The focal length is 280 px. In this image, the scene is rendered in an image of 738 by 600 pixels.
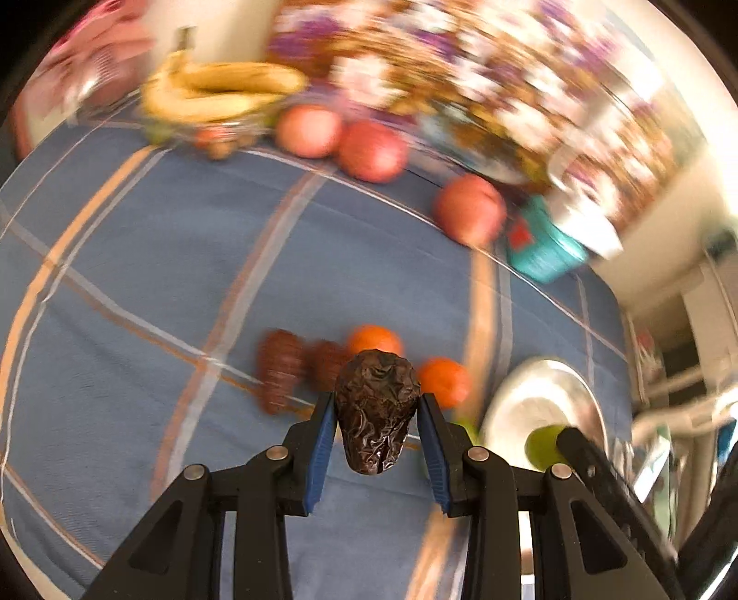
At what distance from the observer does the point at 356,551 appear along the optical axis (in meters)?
0.16

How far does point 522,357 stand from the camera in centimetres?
26.8

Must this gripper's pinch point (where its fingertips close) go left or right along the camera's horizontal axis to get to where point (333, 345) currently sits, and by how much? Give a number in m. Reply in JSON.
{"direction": "left", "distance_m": 0.028}

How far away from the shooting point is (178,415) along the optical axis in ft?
0.50

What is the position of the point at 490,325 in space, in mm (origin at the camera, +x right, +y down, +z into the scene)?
(117, 1, 267)

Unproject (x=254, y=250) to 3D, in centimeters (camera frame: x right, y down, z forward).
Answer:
(-10.0, -6.2, 21.7)

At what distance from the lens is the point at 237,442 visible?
0.534 feet

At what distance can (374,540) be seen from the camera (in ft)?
0.54

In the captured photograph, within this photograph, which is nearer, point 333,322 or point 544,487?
point 544,487

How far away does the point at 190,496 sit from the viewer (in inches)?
2.04

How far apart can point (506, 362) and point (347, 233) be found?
19.9 centimetres

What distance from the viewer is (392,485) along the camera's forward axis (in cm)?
18.7

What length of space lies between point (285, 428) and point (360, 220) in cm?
19.9

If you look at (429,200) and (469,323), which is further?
(429,200)

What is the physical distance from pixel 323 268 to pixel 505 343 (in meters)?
0.19

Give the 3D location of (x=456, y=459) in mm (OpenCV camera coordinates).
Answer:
(24, 39, 72)

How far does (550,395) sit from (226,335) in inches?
12.84

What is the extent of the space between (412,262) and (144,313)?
0.791 feet

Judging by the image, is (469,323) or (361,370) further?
(469,323)

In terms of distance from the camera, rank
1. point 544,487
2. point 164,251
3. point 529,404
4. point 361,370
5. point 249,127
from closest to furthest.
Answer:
point 544,487, point 361,370, point 164,251, point 249,127, point 529,404

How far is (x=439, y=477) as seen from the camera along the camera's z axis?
0.07m

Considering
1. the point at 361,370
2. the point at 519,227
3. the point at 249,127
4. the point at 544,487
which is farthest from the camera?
the point at 519,227

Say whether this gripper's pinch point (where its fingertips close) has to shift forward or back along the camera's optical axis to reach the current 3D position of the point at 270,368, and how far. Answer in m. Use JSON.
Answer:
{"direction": "forward", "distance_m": 0.038}

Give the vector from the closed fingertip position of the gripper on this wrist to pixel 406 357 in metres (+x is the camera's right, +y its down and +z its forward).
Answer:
(0.027, -0.008, 0.097)

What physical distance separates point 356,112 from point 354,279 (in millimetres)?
228

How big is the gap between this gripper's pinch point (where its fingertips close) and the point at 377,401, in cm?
3.1

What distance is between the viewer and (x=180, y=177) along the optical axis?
215 mm
